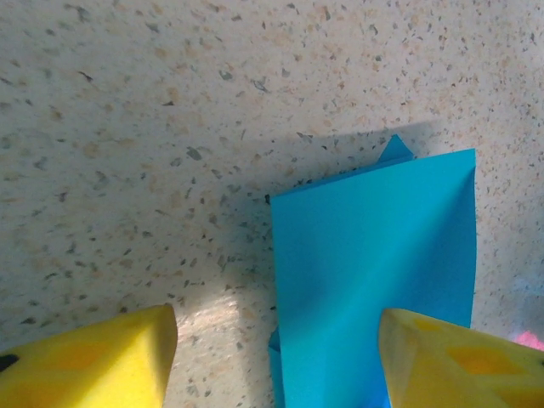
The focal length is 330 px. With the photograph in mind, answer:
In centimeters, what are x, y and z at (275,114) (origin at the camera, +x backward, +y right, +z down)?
(-11.2, 0.1, -3.0)

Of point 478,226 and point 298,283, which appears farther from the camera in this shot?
point 478,226

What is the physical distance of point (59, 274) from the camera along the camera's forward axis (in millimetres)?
89

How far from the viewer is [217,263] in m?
0.110

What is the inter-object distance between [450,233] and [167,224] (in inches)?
4.54

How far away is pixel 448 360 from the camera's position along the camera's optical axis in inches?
2.52

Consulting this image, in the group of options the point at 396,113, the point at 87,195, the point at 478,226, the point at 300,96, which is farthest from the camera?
the point at 478,226

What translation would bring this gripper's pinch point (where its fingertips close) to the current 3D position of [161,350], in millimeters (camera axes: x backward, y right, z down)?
(8, -30, 4)

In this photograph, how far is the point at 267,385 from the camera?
125 millimetres

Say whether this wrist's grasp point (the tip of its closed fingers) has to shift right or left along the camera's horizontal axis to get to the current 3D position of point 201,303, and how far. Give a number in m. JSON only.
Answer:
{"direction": "left", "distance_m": 0.024}

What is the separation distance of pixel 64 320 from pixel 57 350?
1.07 inches

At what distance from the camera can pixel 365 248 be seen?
126mm

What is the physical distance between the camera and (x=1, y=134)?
80 millimetres

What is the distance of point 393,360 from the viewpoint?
8.3 cm

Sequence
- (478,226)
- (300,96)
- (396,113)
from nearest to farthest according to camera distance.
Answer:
(300,96) → (396,113) → (478,226)

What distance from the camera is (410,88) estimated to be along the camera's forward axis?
0.454 feet

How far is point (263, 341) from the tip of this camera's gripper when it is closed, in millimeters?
33

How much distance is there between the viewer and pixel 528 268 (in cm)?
20.2

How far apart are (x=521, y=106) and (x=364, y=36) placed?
4.46 inches

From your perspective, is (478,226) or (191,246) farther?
(478,226)

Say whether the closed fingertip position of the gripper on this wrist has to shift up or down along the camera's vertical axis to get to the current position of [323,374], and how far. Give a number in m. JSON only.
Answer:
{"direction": "down", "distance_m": 0.032}

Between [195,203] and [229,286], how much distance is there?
3.1 centimetres

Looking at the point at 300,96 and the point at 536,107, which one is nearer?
the point at 300,96

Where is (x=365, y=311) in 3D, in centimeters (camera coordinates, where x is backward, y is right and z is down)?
(-13.2, 3.7, 4.3)

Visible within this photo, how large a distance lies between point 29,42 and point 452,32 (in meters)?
0.159

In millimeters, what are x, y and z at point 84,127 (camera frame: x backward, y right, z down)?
(-88, -50, -20)

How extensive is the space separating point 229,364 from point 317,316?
0.118 feet
